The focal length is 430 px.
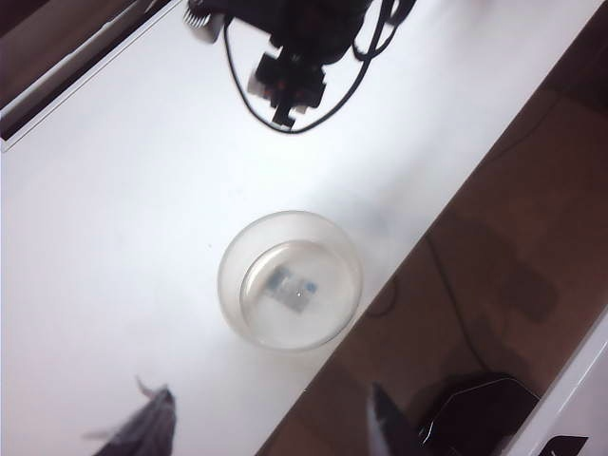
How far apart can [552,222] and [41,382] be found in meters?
1.312

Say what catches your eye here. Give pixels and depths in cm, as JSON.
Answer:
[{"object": "box", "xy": [290, 280], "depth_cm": 52.8}]

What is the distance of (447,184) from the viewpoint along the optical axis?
562mm

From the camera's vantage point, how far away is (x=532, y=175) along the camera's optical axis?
53.33 inches

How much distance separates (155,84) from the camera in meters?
0.661

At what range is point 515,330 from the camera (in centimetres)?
118.5

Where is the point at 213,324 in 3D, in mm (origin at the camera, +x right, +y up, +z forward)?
(-118, -114, 515)

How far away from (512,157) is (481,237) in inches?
11.94

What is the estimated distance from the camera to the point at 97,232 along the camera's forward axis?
1.879 ft

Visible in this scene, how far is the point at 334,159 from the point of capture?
0.590 meters

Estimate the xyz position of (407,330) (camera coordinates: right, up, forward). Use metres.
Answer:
(0.266, -0.283, 1.209)

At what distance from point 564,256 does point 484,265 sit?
0.227 metres

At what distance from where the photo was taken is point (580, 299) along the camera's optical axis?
3.938 feet

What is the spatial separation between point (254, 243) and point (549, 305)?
1.000 meters

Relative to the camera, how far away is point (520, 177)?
4.445 ft

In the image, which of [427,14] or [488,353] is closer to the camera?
[427,14]

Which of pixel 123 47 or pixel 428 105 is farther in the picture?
pixel 123 47

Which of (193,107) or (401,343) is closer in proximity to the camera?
(193,107)
